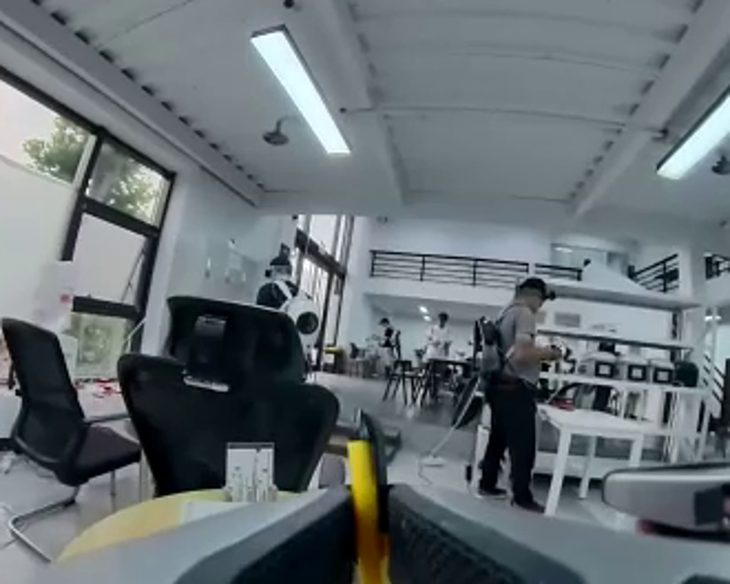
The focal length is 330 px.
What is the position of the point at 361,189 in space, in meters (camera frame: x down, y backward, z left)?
(-1.224, -3.905, 0.037)

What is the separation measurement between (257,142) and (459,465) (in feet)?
12.20

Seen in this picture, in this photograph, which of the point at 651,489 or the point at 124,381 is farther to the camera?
the point at 124,381

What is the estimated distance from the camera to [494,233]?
4.37 meters

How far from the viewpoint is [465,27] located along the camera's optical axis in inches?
64.98

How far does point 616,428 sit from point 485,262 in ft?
10.09

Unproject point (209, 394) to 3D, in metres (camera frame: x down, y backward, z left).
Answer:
(0.210, -0.630, 0.324)

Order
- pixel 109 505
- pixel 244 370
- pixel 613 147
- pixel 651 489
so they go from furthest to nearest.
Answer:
pixel 613 147
pixel 109 505
pixel 244 370
pixel 651 489

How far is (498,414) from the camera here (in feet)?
6.95

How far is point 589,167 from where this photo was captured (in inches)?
105.25

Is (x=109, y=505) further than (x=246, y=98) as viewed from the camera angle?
No

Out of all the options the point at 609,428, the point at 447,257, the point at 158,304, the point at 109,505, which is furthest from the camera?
the point at 447,257

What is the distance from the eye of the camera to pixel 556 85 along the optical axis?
1.90 m

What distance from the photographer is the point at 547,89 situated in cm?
196.9

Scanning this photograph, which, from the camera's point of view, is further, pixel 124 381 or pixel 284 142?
pixel 284 142

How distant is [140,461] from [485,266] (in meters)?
4.33

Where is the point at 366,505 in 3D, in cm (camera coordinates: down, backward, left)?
(6.6, -9.1, -0.1)

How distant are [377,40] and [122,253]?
112.73 inches

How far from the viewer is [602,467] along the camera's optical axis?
93.86 inches

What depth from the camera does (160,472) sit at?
0.70 metres

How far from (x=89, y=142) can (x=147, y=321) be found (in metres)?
1.77

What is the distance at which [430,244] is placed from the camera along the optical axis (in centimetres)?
459.5

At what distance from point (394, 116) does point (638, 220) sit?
2.81 metres
